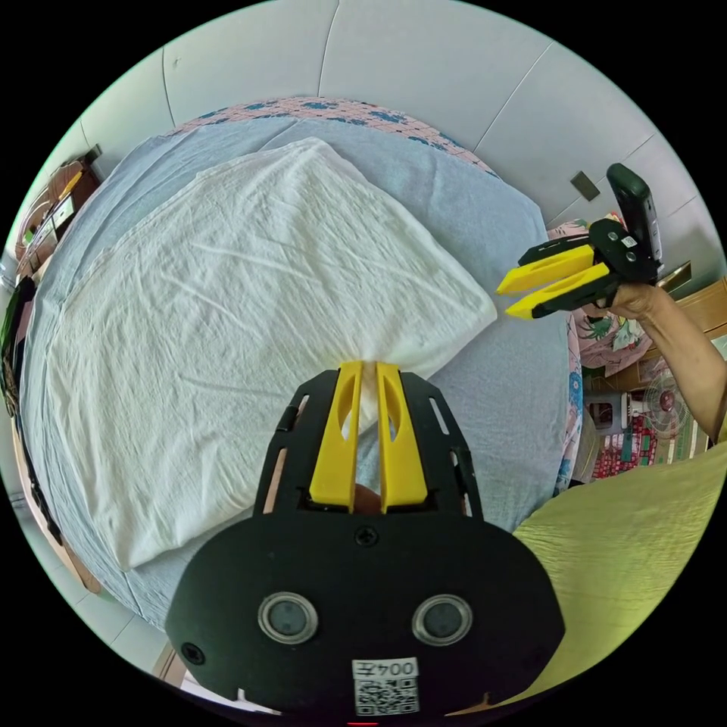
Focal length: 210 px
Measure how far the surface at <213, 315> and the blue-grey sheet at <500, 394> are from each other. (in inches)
14.9
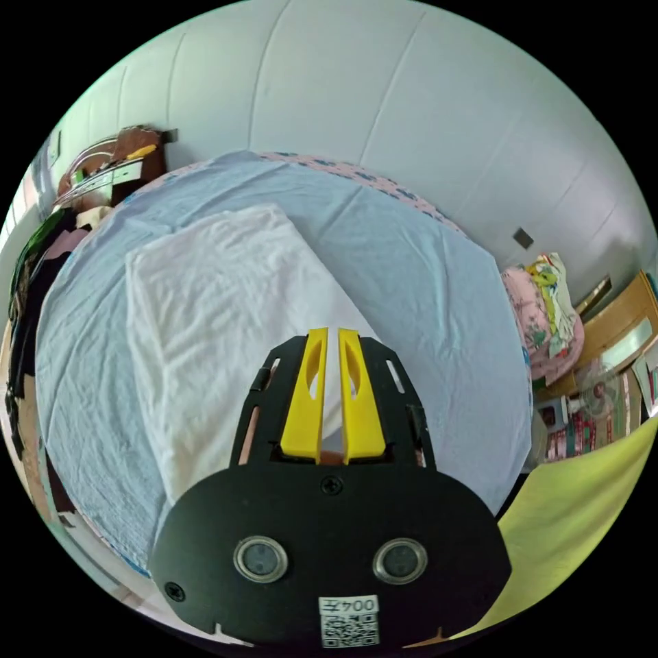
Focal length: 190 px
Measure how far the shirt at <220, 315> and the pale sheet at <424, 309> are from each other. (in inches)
15.8
